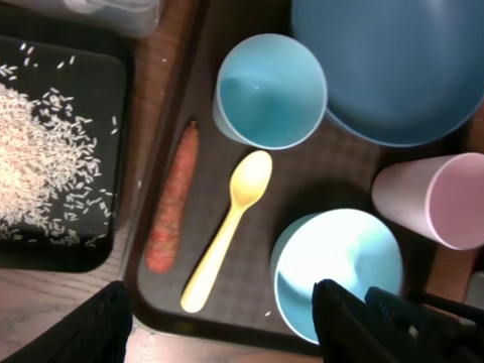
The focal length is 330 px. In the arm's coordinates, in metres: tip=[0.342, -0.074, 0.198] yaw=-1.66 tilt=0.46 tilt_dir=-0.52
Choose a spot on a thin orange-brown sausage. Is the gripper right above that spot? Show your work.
Thin orange-brown sausage: pixel (163, 240)
Spot straight below the gripper: (173, 212)
Offset right in the image ≈ -0.008 m
Offset up in the image ≈ -0.023 m
Image right, in the arm's axes = (cos(yaw), sin(yaw)) = (cos(-1.66), sin(-1.66)) = (-0.089, -0.996)
Image up, in the arm's axes = (-sin(yaw), cos(yaw)) = (0.996, -0.089)
Move = offset right · image right + offset up · image up = -0.008 · (-0.089, -0.996) + (-0.023) · (0.996, -0.089) = (-0.022, 0.010) m
Target = tip + move = (0.342, -0.074) + (-0.022, 0.010) = (0.320, -0.064) m
Length of the move = √((-0.022)² + 0.010²) = 0.024 m
Lined up (within 0.02 m)? 0.024 ≥ 0.02, so no
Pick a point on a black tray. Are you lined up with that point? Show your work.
Black tray: pixel (94, 81)
Spot straight below the gripper: (173, 212)
Offset right in the image ≈ -0.066 m
Offset up in the image ≈ 0.110 m
Image right, in the arm's axes = (cos(yaw), sin(yaw)) = (cos(-1.66), sin(-1.66)) = (-0.089, -0.996)
Image up, in the arm's axes = (-sin(yaw), cos(yaw)) = (0.996, -0.089)
Move = offset right · image right + offset up · image up = -0.066 · (-0.089, -0.996) + 0.110 · (0.996, -0.089) = (0.115, 0.056) m
Target = tip + move = (0.342, -0.074) + (0.115, 0.056) = (0.457, -0.018) m
Length of the move = √(0.115² + 0.056²) = 0.128 m
Lined up (within 0.02 m)? 0.128 ≥ 0.02, so no
